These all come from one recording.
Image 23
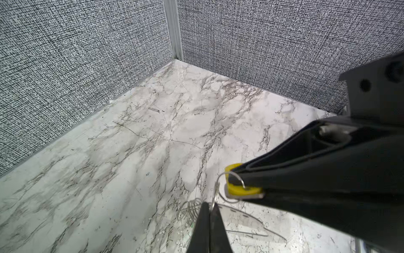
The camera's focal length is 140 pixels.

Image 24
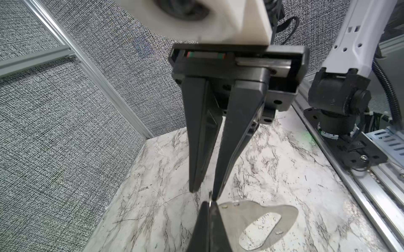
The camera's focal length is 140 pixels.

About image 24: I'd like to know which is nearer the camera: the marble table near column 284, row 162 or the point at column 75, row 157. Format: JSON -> {"answer": "marble table near column 284, row 162"}
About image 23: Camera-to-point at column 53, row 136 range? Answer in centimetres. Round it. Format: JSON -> {"answer_cm": 41}
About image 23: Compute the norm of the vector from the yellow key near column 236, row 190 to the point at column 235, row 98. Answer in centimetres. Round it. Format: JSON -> {"answer_cm": 45}
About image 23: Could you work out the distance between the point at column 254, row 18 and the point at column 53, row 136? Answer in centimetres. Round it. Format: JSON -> {"answer_cm": 71}
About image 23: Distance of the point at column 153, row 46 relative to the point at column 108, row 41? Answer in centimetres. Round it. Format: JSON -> {"answer_cm": 18}
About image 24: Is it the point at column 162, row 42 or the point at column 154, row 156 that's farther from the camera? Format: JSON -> {"answer": "point at column 154, row 156"}
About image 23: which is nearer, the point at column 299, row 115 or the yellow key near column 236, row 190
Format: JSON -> {"answer": "yellow key near column 236, row 190"}
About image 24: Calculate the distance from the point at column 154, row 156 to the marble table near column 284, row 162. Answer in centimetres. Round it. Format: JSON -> {"answer_cm": 51}
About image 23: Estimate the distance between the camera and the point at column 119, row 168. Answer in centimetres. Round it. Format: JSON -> {"answer_cm": 34}
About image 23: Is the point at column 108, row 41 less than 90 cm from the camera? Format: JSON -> {"answer": true}
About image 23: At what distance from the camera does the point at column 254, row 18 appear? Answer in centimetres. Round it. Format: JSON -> {"answer_cm": 47}
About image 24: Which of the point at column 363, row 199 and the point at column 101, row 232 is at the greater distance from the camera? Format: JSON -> {"answer": "point at column 101, row 232"}
